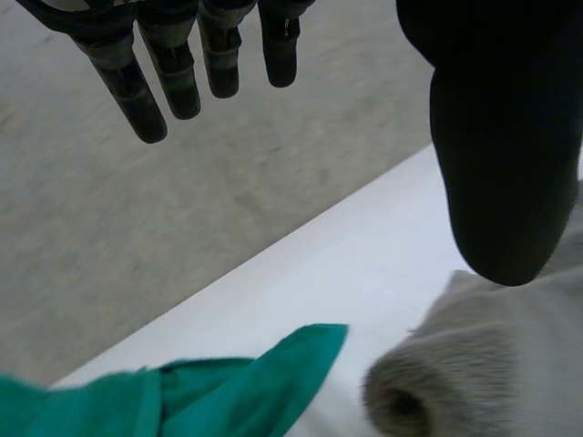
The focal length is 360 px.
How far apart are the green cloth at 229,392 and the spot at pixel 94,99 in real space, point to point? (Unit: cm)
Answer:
roughly 52.9 cm
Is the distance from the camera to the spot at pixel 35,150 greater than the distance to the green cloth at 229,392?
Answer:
yes
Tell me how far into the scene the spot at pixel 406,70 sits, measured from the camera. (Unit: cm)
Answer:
roughly 86.1 cm
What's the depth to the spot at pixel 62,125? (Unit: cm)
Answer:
roughly 57.7 cm
